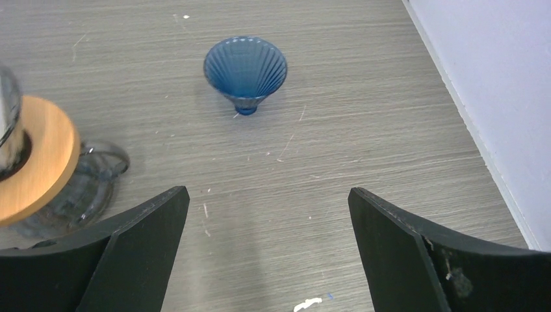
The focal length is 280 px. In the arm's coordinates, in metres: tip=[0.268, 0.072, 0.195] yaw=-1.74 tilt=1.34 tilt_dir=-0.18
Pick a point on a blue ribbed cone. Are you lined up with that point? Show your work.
Blue ribbed cone: pixel (245, 63)
Spot straight below the gripper: (262, 250)
Error right in the image ≈ -0.024 m
Error up in the image ≈ 0.216 m
Image right, in the arm's axes = (cos(yaw), sin(yaw)) = (cos(-1.74), sin(-1.74)) = (-0.168, -0.986)
Image up, in the arm's axes = (-sin(yaw), cos(yaw)) = (0.986, -0.168)
Move = error right · image right + error up · image up = -0.024 · (-0.168, -0.986) + 0.216 · (0.986, -0.168) = (0.217, -0.013) m
New position = tip + move = (0.268, 0.072) + (0.217, -0.013) = (0.485, 0.059) m
Distance to move = √(0.217² + (-0.013)²) = 0.217 m
Lined up (within 0.02 m)? 0.217 ≥ 0.02, so no
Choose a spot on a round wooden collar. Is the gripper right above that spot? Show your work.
Round wooden collar: pixel (31, 188)
Spot straight below the gripper: (262, 250)
Error right in the image ≈ -0.182 m
Error up in the image ≈ 0.029 m
Image right, in the arm's axes = (cos(yaw), sin(yaw)) = (cos(-1.74), sin(-1.74)) = (-0.168, -0.986)
Image up, in the arm's axes = (-sin(yaw), cos(yaw)) = (0.986, -0.168)
Move = error right · image right + error up · image up = -0.182 · (-0.168, -0.986) + 0.029 · (0.986, -0.168) = (0.059, 0.175) m
New position = tip + move = (0.268, 0.072) + (0.059, 0.175) = (0.327, 0.247) m
Distance to move = √(0.059² + 0.175²) = 0.185 m
Lined up (within 0.02 m)? 0.185 ≥ 0.02, so no
